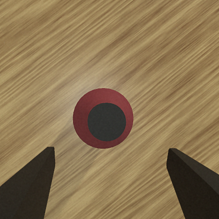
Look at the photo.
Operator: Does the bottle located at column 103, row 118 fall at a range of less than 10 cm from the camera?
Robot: Nope
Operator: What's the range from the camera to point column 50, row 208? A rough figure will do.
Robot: 28 cm
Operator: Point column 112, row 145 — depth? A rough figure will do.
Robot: 20 cm
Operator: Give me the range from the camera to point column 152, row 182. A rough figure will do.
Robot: 29 cm
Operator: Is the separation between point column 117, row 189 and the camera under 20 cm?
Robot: Nope
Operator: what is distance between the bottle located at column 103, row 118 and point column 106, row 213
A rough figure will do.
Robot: 19 cm
